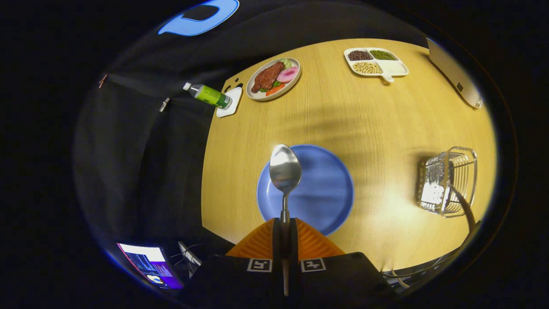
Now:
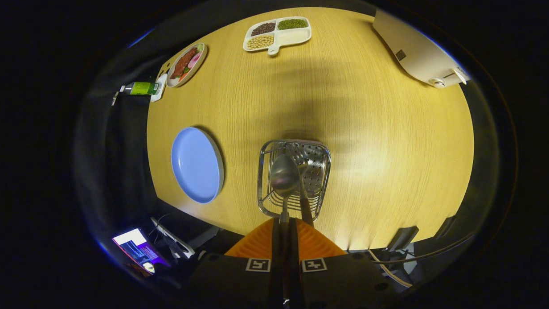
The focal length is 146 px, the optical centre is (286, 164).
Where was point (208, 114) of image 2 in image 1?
[323, 134]
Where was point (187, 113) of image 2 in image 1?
[285, 131]
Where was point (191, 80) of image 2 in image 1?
[287, 96]
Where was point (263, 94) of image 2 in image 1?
[391, 119]
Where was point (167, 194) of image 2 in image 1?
[221, 224]
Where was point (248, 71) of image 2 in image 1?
[367, 95]
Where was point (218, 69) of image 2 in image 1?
[326, 89]
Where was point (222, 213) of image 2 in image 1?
hidden
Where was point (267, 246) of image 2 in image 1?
on the gripper
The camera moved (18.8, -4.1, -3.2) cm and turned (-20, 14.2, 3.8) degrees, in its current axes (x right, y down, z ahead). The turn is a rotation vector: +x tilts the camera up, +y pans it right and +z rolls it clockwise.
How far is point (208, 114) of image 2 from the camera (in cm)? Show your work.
Same point in image 1: (323, 134)
Lens distortion: too large to triangulate
Depth by eye ≈ 29.7 cm
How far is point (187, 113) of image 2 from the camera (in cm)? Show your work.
Same point in image 1: (285, 131)
Lens distortion: too large to triangulate
Depth by eye ≈ 32.3 cm
